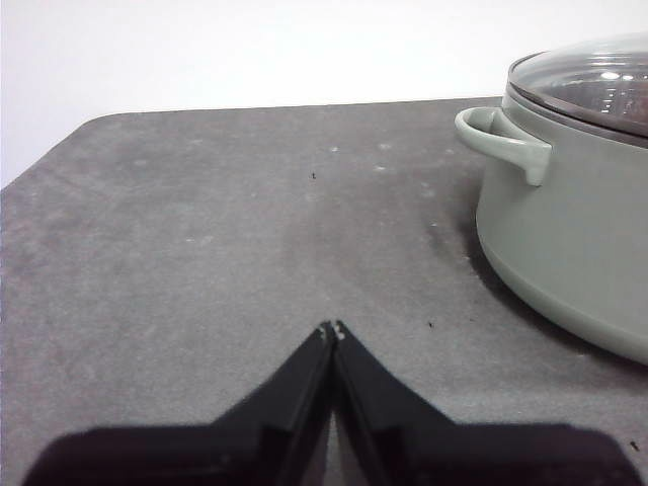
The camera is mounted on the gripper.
sensor-to-pixel (523, 131) distance (cm) = 26.6
sensor-to-pixel (600, 341) distance (cm) = 26.1
sensor-to-pixel (300, 462) distance (cm) = 8.3
